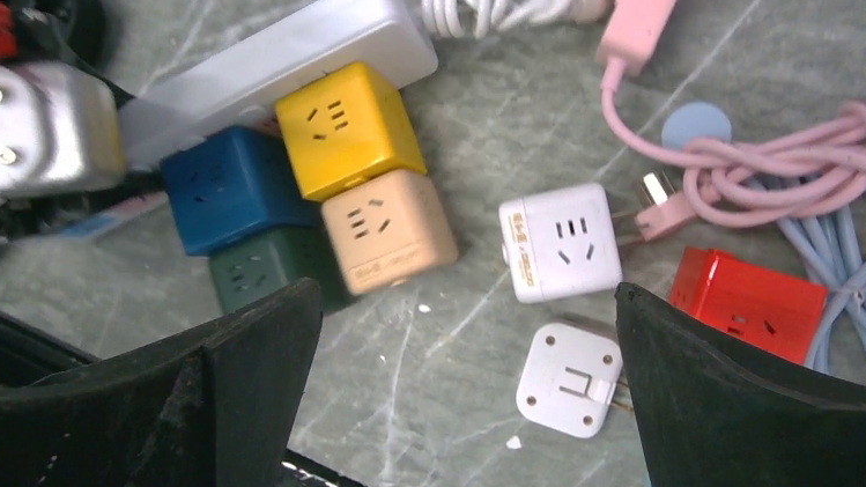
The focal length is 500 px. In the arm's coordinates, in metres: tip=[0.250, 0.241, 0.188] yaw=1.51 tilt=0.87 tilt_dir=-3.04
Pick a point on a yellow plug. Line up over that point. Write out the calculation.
Yellow plug: at (348, 133)
Going straight down, the gripper lands at: (518, 259)
Offset right in the picture ≈ -0.091 m
Offset up in the picture ≈ 0.068 m
Picture right, in the arm's axes = (cos(yaw), sin(yaw)) = (cos(1.51), sin(1.51)) = (0.061, 0.998)
Picture up, in the arm's axes = (-sin(yaw), cos(yaw)) = (-0.998, 0.061)
Move = offset right × picture right + offset up × picture up = -0.091 × (0.061, 0.998) + 0.068 × (-0.998, 0.061) = (-0.073, -0.087) m
Goal = tip + move = (0.250, 0.241) + (-0.073, -0.087) = (0.177, 0.154) m
Distance to move = √((-0.073)² + (-0.087)²) = 0.114 m
Lined up to begin with (within 0.02 m)? 0.114 ≥ 0.02, so no
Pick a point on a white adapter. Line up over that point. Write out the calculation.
White adapter: at (556, 223)
Going straight down, the gripper lands at: (518, 259)
Offset right in the picture ≈ 0.020 m
Offset up in the picture ≈ 0.018 m
Picture right, in the arm's axes = (cos(yaw), sin(yaw)) = (cos(1.51), sin(1.51)) = (0.061, 0.998)
Picture up, in the arm's axes = (-sin(yaw), cos(yaw)) = (-0.998, 0.061)
Move = offset right × picture right + offset up × picture up = 0.020 × (0.061, 0.998) + 0.018 × (-0.998, 0.061) = (-0.017, 0.021) m
Goal = tip + move = (0.250, 0.241) + (-0.017, 0.021) = (0.233, 0.262) m
Distance to move = √((-0.017)² + 0.021²) = 0.027 m
Lined up to begin with (within 0.02 m)? 0.027 ≥ 0.02, so no
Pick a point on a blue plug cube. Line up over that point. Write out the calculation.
Blue plug cube: at (232, 189)
Going straight down, the gripper lands at: (518, 259)
Offset right in the picture ≈ -0.160 m
Offset up in the picture ≈ 0.038 m
Picture right, in the arm's axes = (cos(yaw), sin(yaw)) = (cos(1.51), sin(1.51)) = (0.061, 0.998)
Picture up, in the arm's axes = (-sin(yaw), cos(yaw)) = (-0.998, 0.061)
Move = offset right × picture right + offset up × picture up = -0.160 × (0.061, 0.998) + 0.038 × (-0.998, 0.061) = (-0.048, -0.157) m
Goal = tip + move = (0.250, 0.241) + (-0.048, -0.157) = (0.202, 0.084) m
Distance to move = √((-0.048)² + (-0.157)²) = 0.164 m
Lined up to begin with (within 0.02 m)? 0.164 ≥ 0.02, so no
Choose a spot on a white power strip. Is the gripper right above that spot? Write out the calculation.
White power strip: at (355, 27)
Going straight down, the gripper lands at: (518, 259)
Offset right in the picture ≈ -0.081 m
Offset up in the picture ≈ 0.120 m
Picture right, in the arm's axes = (cos(yaw), sin(yaw)) = (cos(1.51), sin(1.51)) = (0.061, 0.998)
Picture up, in the arm's axes = (-sin(yaw), cos(yaw)) = (-0.998, 0.061)
Move = offset right × picture right + offset up × picture up = -0.081 × (0.061, 0.998) + 0.120 × (-0.998, 0.061) = (-0.125, -0.074) m
Goal = tip + move = (0.250, 0.241) + (-0.125, -0.074) = (0.125, 0.167) m
Distance to move = √((-0.125)² + (-0.074)²) = 0.145 m
Lined up (within 0.02 m)? 0.145 ≥ 0.02, so no
